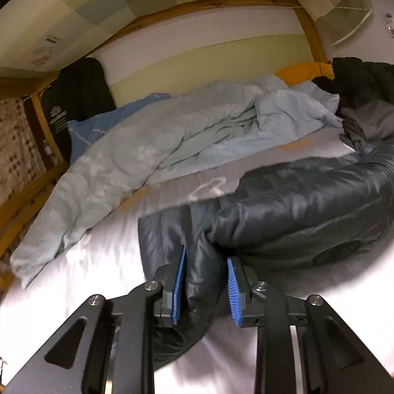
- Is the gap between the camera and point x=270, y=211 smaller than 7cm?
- No.
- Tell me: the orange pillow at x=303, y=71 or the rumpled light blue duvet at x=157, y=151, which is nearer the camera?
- Looking at the orange pillow at x=303, y=71 and the rumpled light blue duvet at x=157, y=151, what sits nearer the lens is the rumpled light blue duvet.
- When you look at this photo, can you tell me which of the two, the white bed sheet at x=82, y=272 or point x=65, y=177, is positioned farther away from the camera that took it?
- Given the white bed sheet at x=82, y=272 and point x=65, y=177, the farther one from the lens is point x=65, y=177.
